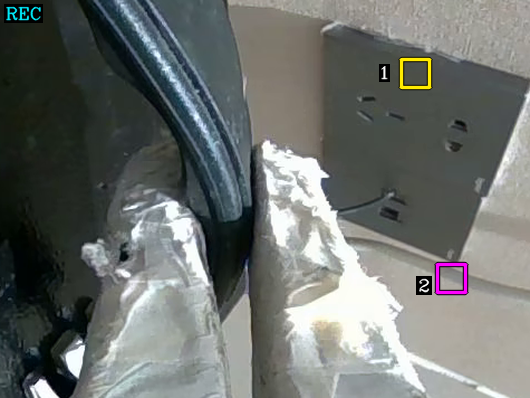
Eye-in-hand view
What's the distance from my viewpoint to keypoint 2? 44.4 cm.
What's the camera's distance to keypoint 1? 32.4 cm.
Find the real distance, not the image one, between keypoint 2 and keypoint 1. 16.3 cm.
